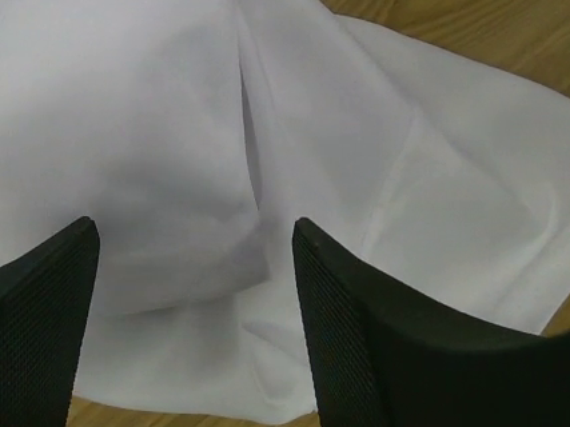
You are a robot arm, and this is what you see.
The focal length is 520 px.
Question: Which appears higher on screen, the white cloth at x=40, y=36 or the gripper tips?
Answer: the white cloth at x=40, y=36

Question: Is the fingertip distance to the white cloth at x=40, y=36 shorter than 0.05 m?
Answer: nope

